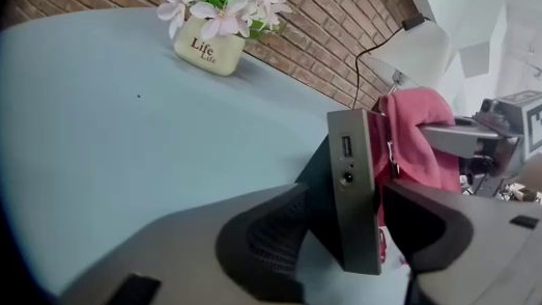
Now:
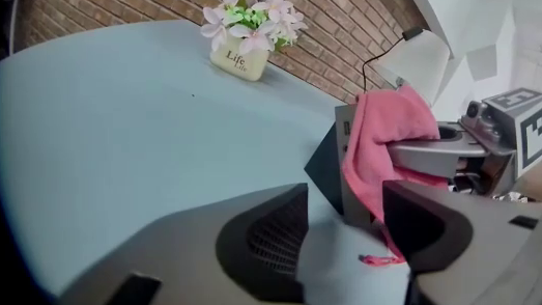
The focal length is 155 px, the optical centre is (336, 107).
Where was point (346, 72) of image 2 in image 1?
[335, 66]
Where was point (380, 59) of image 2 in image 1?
[374, 52]
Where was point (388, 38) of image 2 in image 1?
[380, 31]
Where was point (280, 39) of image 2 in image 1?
[255, 22]
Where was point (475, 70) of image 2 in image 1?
[467, 66]
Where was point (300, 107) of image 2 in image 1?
[282, 106]
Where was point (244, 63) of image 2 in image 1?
[212, 54]
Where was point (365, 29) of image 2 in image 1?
[356, 20]
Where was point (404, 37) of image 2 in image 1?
[404, 27]
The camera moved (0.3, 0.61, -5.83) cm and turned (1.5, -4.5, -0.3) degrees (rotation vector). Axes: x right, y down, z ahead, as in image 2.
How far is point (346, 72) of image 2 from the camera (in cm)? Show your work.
In image 1: (335, 66)
Lens distortion: small
With the camera's turn undone = (335, 66) rotated by (-1.5, 4.5, 0.3) degrees = (347, 70)
Parallax in y = 70 − 72 = -2 px, too small to triangulate
Depth by eye ≈ 74.7 cm
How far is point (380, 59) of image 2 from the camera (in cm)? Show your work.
In image 1: (374, 52)
Lens distortion: small
With the camera's turn undone = (374, 52) rotated by (-1.5, 4.5, 0.3) degrees = (387, 56)
Parallax in x = 387 − 380 = 7 px, too small to triangulate
Depth by eye ≈ 40.4 cm
